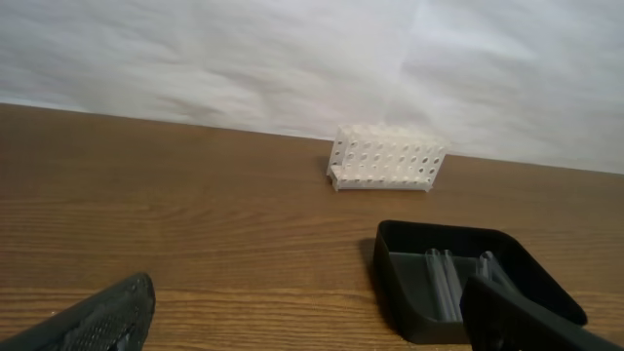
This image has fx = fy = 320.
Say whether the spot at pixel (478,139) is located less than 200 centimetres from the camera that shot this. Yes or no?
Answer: yes
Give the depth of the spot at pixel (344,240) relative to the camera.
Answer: Somewhere near 40.2 centimetres.
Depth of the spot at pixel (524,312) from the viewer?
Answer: 7.0 centimetres.
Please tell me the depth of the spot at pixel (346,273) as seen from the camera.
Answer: I'd estimate 35.4 centimetres.
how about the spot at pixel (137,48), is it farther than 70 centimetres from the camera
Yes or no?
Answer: no
